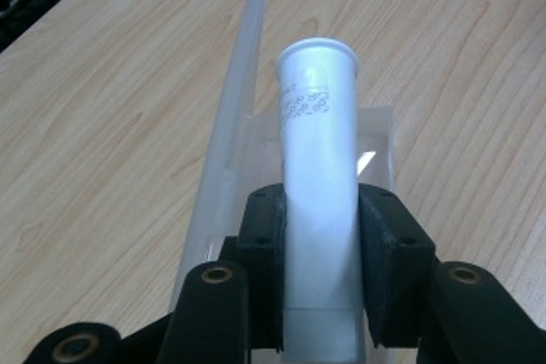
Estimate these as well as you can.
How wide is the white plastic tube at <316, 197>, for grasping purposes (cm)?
About 1.9 centimeters
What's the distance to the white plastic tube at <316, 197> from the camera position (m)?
About 0.098 meters
